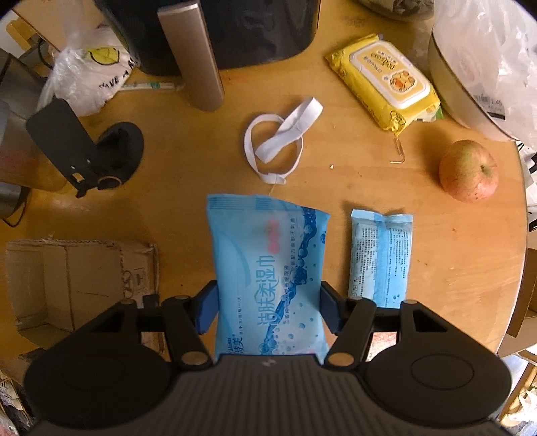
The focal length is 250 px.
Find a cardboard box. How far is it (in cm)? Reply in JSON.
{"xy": [80, 278], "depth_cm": 25.3}
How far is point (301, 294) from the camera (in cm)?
12.9
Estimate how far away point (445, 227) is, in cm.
24.9
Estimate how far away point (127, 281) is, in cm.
18.2
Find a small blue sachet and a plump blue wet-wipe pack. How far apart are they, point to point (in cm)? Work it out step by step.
Small blue sachet: pixel (381, 254), depth ≈ 22.8 cm
Plump blue wet-wipe pack: pixel (268, 268), depth ≈ 13.0 cm
Gap across the image ≈ 11.2 cm
Depth gap = 22.8 - 13.0 = 9.8 cm
Distance = sqrt(gap across the image^2 + depth gap^2) = sqrt(11.2^2 + 9.8^2) = 14.9 cm
